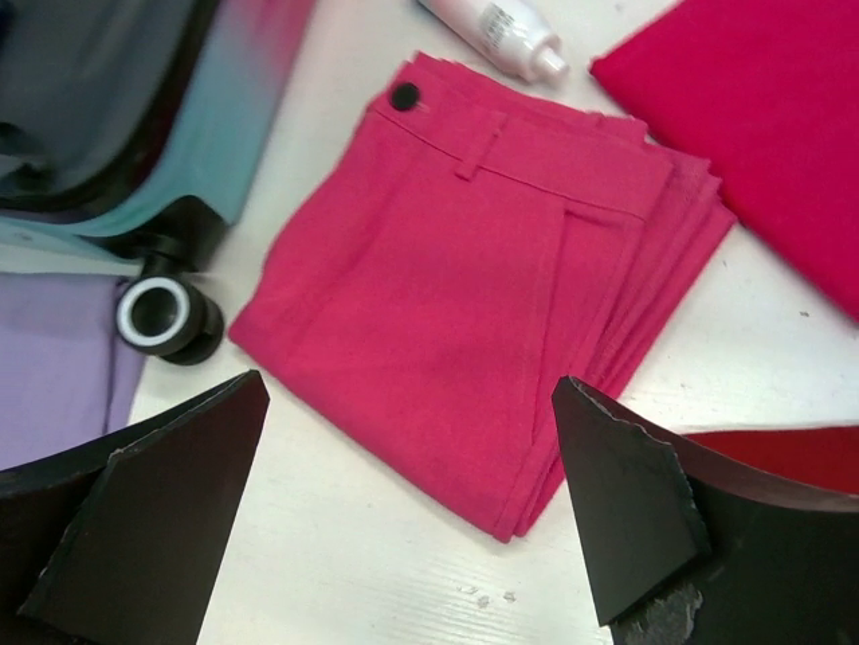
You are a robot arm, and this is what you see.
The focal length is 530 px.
From the viewpoint of someone looking back toward the camera, is the luggage wheel right of the bottle at [505, 30]?
yes
Which object has less sideways clearance from the picture's left border, the bottle at [505, 30] or the luggage wheel?
the luggage wheel
Suppose the image is mirrored so that its left and right trade places. Is the lilac cloth at [70, 376] then on the right or left side?
right
